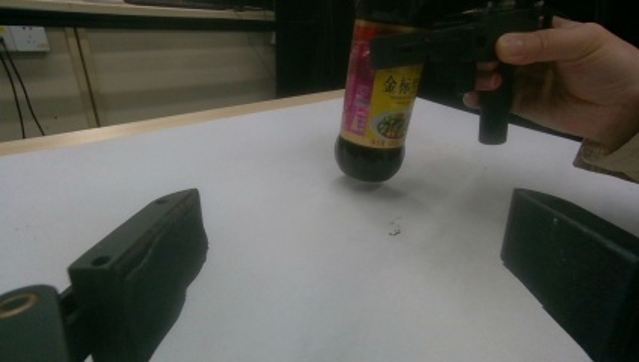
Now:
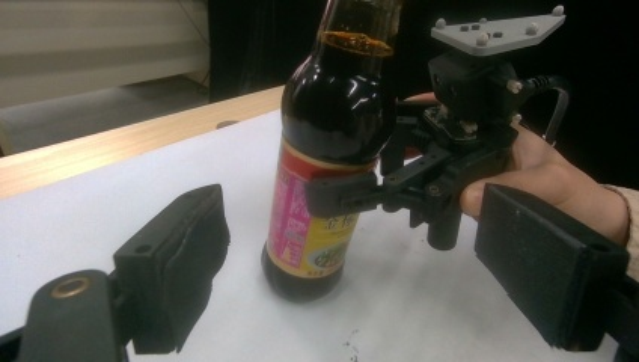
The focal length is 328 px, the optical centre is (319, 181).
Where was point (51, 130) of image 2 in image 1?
hidden
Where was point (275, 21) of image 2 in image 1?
[334, 50]
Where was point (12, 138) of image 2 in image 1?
hidden
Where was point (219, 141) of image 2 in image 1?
[293, 103]
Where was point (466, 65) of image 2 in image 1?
out of view
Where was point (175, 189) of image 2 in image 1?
[262, 124]
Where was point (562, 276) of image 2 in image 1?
on the gripper
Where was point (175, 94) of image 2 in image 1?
hidden
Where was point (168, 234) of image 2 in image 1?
on the gripper
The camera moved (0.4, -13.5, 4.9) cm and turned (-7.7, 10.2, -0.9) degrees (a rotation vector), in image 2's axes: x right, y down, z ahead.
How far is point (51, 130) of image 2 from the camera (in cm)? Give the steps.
Same point in image 1: hidden, so can't triangulate
Estimated depth ≈ 148.9 cm
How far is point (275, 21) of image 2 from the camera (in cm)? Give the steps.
Same point in image 1: (334, 50)
Lens distortion: small
With the camera's turn undone = (334, 50) rotated by (7.7, -10.2, 0.9) degrees = (277, -6)
Parallax in y = -6 − 21 = -27 px
Pixels from centre = -6 − 181 = -187 px
Depth = (focal length × move down − pixels from centre × move ahead) / parallax = (328 × (-13.5) − (-187) × 4.9) / (-27) = (-4428 − (-916.3)) / (-27) = -3511.7 / (-27) = 130.1 cm
